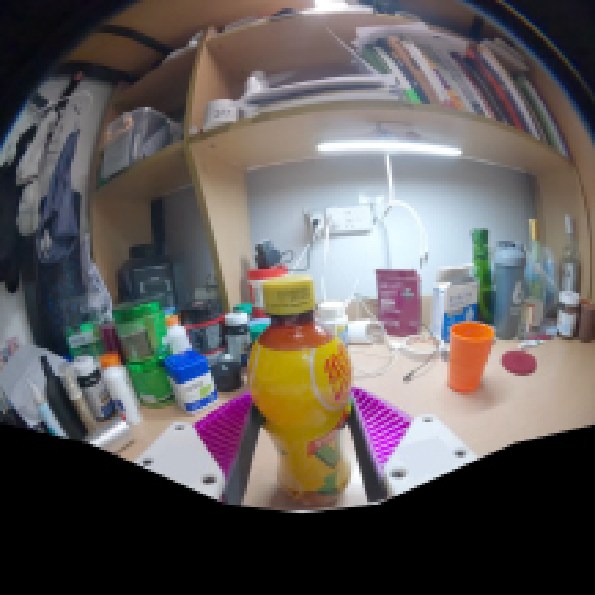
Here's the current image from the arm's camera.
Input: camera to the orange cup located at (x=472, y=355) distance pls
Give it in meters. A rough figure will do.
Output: 0.26m
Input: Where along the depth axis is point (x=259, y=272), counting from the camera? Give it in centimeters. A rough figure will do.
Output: 55cm
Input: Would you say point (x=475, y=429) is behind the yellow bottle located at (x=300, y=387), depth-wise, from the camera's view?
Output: Yes
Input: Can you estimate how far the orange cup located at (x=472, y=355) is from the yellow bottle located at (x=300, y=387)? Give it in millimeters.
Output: 287mm
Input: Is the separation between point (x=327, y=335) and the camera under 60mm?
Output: No
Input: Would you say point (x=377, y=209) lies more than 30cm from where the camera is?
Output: Yes
